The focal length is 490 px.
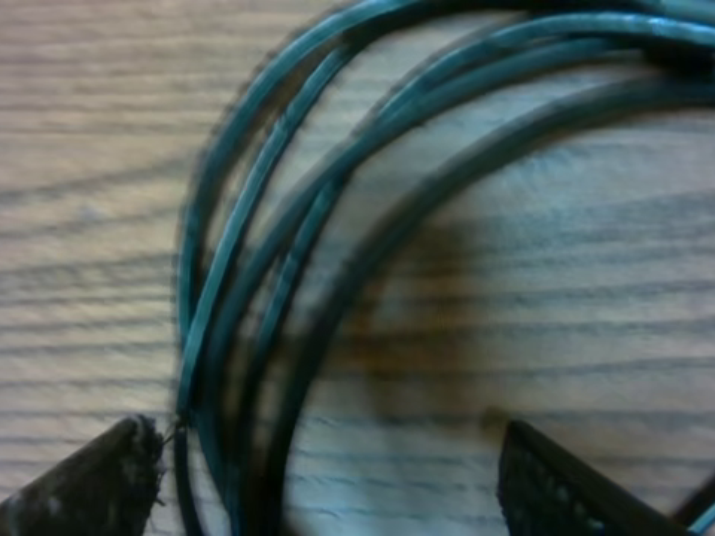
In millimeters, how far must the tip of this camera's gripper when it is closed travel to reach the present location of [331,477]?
26

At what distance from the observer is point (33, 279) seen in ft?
0.407

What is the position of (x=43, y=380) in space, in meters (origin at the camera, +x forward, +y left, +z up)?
(0.125, 0.084, -0.030)

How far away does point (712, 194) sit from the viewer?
10.2 cm

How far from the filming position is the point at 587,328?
0.107m

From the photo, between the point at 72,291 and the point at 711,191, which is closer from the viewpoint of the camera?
the point at 711,191

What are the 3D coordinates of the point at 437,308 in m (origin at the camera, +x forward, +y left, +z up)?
(0.111, -0.018, -0.009)

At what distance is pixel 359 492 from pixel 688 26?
123 millimetres

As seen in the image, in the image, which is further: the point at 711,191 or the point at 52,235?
the point at 52,235

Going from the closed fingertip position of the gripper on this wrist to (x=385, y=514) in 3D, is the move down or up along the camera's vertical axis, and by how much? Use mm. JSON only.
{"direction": "down", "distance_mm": 24}

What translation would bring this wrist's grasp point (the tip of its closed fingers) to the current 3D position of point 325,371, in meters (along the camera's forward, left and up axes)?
(0.020, 0.004, 0.010)

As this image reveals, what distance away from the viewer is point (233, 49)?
114mm

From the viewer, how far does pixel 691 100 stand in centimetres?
10.2

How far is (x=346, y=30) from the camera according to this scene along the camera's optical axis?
11.1cm

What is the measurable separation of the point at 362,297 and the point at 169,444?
0.052m

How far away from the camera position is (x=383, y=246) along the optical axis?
0.366 ft

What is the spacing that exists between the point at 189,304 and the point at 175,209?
0.024m

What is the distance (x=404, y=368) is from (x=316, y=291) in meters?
0.027

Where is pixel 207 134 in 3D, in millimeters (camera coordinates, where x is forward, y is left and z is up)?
(116, 36, 32)

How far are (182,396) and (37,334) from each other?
0.044 meters

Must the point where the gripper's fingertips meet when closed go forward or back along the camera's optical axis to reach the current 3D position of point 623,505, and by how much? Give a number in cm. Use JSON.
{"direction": "back", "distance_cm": 3.3}

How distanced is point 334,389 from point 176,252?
2.02 inches

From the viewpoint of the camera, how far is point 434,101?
10.9cm

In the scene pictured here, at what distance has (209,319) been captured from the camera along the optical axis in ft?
0.386
